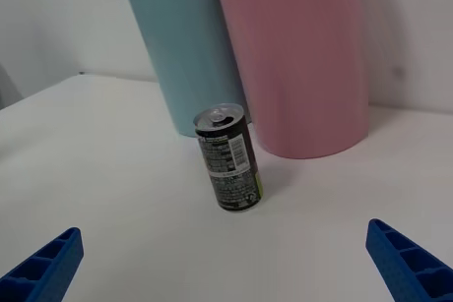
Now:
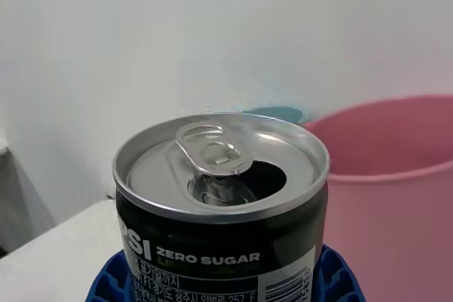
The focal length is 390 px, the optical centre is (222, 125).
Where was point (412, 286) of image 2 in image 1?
[283, 51]
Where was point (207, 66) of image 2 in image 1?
out of view
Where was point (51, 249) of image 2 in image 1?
[27, 107]
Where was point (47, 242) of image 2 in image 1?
[23, 103]
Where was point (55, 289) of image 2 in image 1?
[34, 128]
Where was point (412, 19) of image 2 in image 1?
out of view
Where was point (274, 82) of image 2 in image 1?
out of view
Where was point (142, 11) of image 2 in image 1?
out of view
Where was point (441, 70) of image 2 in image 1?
out of view
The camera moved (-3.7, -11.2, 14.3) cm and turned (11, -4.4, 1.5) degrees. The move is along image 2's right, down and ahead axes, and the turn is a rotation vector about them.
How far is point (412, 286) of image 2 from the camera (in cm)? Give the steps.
In image 1: (283, 51)
Lens distortion: small
Corrected for the turn = (283, 51) rotated by (-11, 4.4, -1.5) degrees = (312, 124)
Disparity in y = 124 − 286 = -162 px
Pixels from centre = 124 − 125 = -1 px
Depth = (focal length × move down − pixels from centre × move ahead) ÷ disparity = (390 × (-11.2) − (-1) × 14.3) ÷ (-162) = (-4368 − (-14.3)) ÷ (-162) = -4353.7 ÷ (-162) = 26.9 cm
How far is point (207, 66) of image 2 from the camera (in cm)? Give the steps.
In image 1: out of view, so can't triangulate
Depth ≈ 54.8 cm
